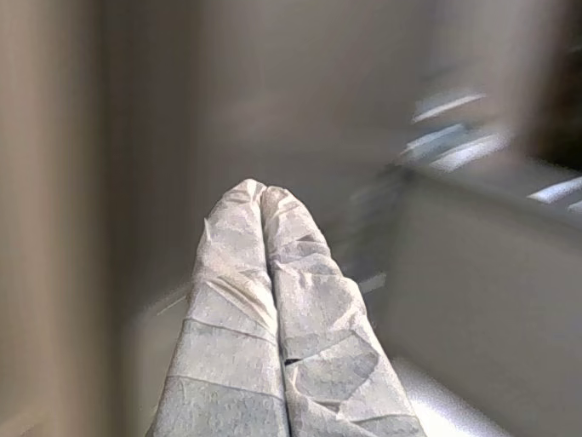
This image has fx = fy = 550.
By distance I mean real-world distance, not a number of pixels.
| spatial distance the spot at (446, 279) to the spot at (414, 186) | 15.9 cm |
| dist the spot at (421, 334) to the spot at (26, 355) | 69.6 cm |
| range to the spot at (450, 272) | 88.0 cm |
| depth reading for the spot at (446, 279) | 88.6 cm |
